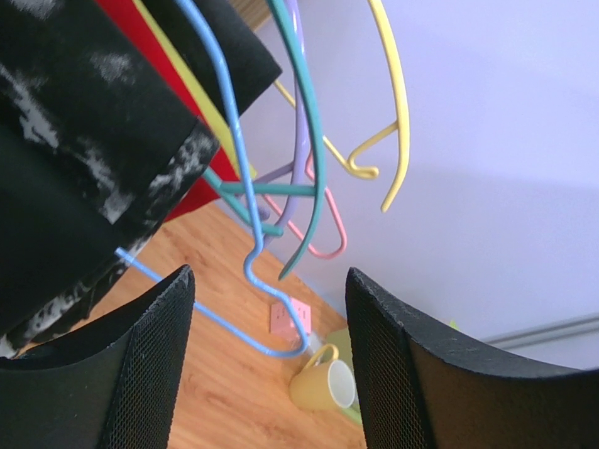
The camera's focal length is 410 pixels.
Q: How far sideways must you move the gripper to be aligned with the white-splotched black garment at column 34, row 52?
A. left: 113 millimetres
B. right: 113 millimetres
A: A
Q: Give the lateral move that would center the gripper on the black cloth at column 255, row 70.
A: Left: 15 millimetres
Q: How far past the fingertips, in the pointing direction, is the black cloth at column 255, row 70?
A. 368 millimetres
B. 241 millimetres
A: B
Q: How far in front of the end effector tip, along its axis, is the white-splotched black garment at column 34, row 52?
A. 26 millimetres
B. 106 millimetres
C. 213 millimetres
D. 53 millimetres
A: B
